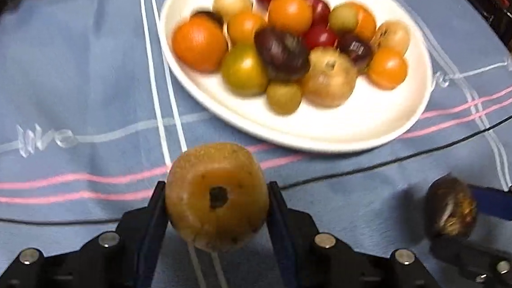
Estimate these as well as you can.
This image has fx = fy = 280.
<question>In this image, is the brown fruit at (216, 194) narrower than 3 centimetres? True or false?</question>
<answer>False.</answer>
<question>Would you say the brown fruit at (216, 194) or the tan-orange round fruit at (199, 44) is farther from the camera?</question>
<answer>The tan-orange round fruit.</answer>
